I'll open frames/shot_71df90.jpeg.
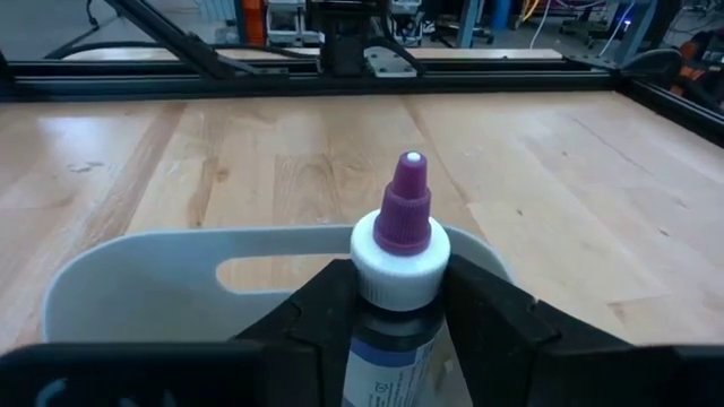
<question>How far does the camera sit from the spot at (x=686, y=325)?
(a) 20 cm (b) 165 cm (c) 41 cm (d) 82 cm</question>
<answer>(a) 20 cm</answer>
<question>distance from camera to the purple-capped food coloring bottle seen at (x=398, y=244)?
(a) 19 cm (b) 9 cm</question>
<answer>(b) 9 cm</answer>
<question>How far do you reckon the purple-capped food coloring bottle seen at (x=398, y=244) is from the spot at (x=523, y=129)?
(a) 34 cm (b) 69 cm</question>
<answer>(a) 34 cm</answer>
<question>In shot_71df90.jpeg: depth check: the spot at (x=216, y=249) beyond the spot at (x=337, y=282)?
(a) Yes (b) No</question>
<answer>(a) Yes</answer>
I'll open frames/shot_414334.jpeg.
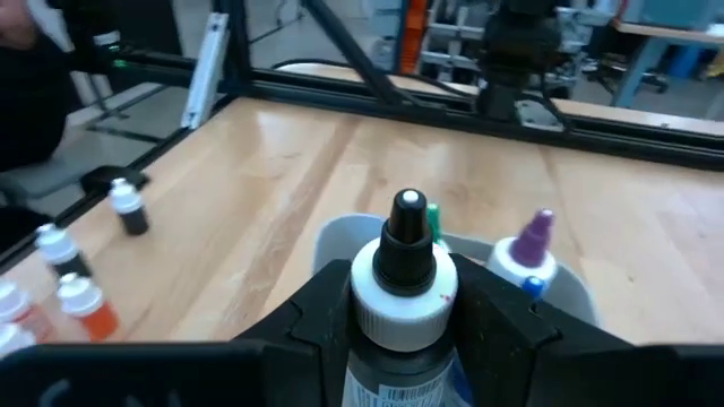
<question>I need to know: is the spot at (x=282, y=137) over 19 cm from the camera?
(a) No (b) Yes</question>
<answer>(b) Yes</answer>
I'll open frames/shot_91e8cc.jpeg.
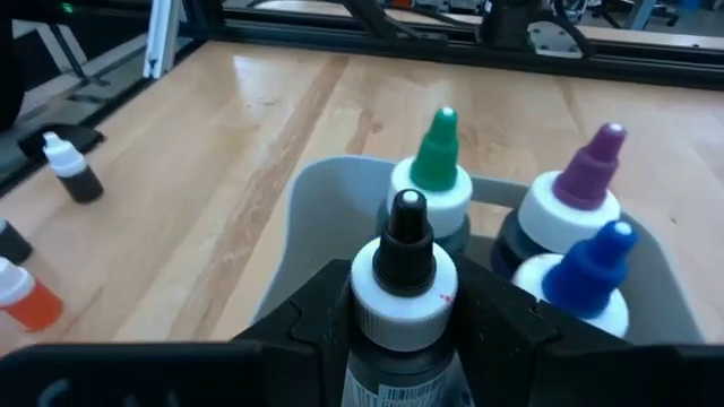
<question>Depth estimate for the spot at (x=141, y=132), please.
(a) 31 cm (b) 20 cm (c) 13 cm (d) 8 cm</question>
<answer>(a) 31 cm</answer>
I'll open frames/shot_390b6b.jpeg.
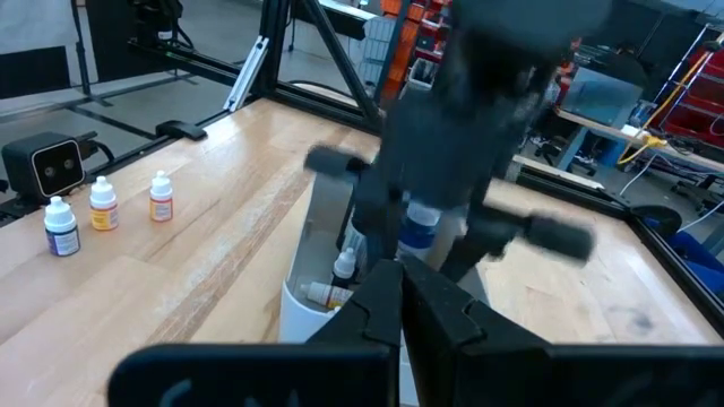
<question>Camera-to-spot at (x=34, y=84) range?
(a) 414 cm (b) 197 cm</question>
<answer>(b) 197 cm</answer>
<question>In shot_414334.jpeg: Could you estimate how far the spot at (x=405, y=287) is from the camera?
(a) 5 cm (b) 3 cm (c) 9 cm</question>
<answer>(c) 9 cm</answer>
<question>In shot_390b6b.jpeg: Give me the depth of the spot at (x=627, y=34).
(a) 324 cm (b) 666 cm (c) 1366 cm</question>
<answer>(a) 324 cm</answer>
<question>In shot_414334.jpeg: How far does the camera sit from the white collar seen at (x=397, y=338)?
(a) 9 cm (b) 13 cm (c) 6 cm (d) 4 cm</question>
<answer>(a) 9 cm</answer>
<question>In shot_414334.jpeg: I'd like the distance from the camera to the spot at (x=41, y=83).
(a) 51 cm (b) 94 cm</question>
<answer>(a) 51 cm</answer>
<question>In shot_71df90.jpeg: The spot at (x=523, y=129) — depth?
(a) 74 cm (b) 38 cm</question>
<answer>(b) 38 cm</answer>
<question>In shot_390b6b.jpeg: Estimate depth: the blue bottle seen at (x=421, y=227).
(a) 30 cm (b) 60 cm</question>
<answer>(a) 30 cm</answer>
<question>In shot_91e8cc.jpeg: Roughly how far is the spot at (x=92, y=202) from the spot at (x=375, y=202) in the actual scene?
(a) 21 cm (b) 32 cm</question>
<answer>(a) 21 cm</answer>
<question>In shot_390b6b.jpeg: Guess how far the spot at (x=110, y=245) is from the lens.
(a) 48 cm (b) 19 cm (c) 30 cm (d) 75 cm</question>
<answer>(c) 30 cm</answer>
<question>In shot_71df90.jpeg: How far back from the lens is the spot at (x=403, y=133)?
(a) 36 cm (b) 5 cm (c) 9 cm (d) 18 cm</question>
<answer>(a) 36 cm</answer>
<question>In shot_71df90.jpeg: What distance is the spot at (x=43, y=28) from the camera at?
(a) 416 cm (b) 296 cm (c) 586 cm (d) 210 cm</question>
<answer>(b) 296 cm</answer>
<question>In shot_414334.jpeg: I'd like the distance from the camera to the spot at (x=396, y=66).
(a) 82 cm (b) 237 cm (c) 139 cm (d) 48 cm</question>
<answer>(b) 237 cm</answer>
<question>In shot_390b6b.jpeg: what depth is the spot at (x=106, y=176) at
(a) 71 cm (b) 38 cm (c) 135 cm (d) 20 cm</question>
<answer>(b) 38 cm</answer>
